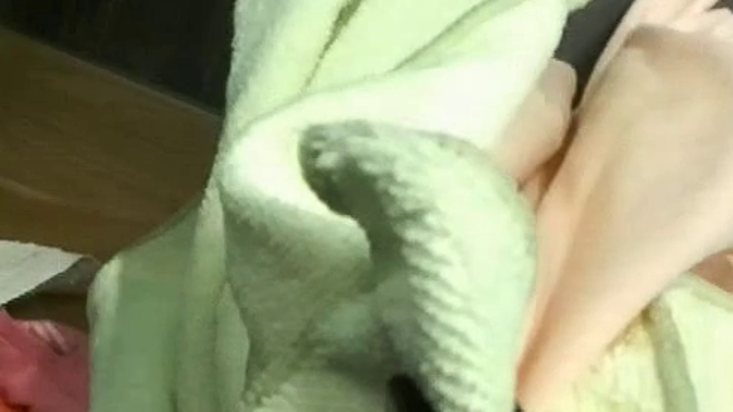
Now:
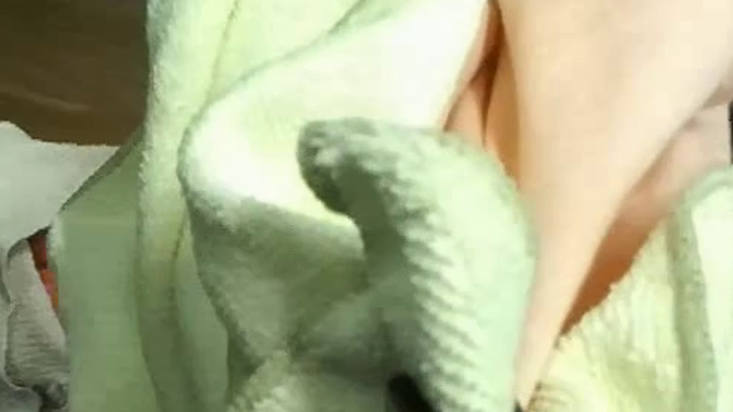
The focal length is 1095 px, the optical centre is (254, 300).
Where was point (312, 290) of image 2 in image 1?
moved
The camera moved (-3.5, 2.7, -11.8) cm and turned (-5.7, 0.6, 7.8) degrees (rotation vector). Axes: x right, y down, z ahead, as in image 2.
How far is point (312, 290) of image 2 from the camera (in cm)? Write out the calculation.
Match in image 1: it moved, so can't triangulate
Estimated depth ≈ 15.8 cm
